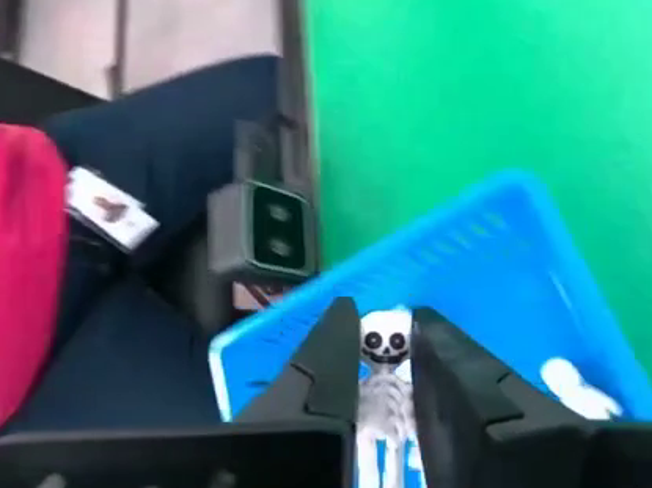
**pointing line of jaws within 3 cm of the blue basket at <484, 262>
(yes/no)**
no

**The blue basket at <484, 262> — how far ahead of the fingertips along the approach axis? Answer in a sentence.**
Along the tool axis, the blue basket at <484, 262> sits beyond the tool tip by 3.7 in.

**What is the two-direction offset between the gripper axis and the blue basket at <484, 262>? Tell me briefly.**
You'd move 1.9 in right and 1.0 in down.

